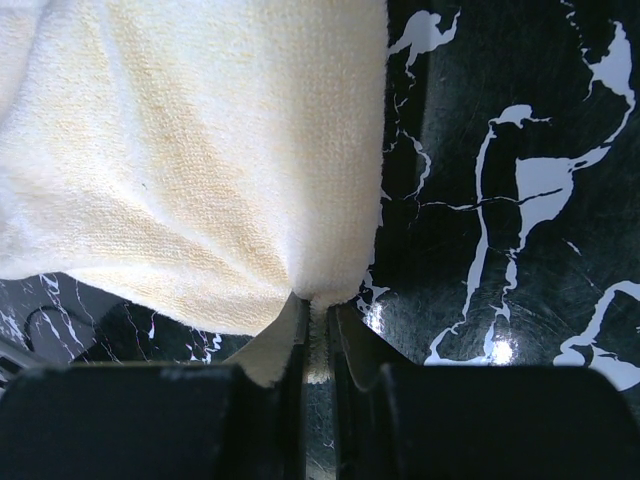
Looking from the camera, how much further away is point 26,70 than point 356,368? [inches] Answer: 3.0
I need to know: is point 599,88 over 7 inches from the camera? Yes or no? Answer: no
How much distance separates the camera from point 545,307? [inches] Answer: 4.5
depth from camera for point 623,241
[inches] Answer: 3.7
Point 26,70 and point 623,241: distance? [inches] Answer: 8.2
What's the spatial distance between point 545,307 and point 197,310? [inches] Answer: 5.2
Need depth of point 351,262 from the camera. [inches] Answer: 4.9
Give me the direct distance from point 599,88 to point 351,262. [inches] Answer: 3.0
